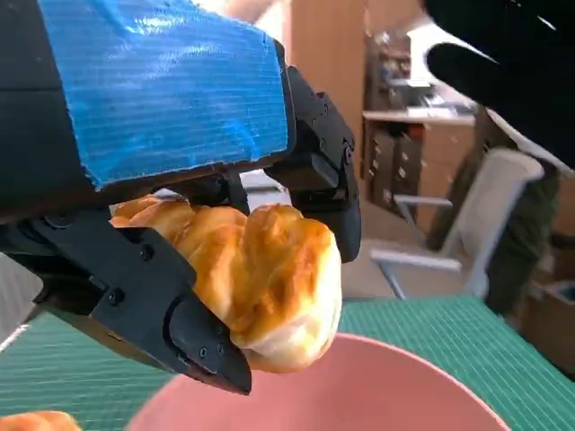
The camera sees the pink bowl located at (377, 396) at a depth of twenty-four centimetres.
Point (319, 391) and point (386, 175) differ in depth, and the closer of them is point (319, 391).
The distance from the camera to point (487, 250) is eighty-four centimetres.
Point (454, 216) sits one hundred thirty-one centimetres from the camera.
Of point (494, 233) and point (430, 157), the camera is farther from point (430, 157).
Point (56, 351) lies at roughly thirty-eight centimetres from the camera.
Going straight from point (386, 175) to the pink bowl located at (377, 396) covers three hundred twelve centimetres.
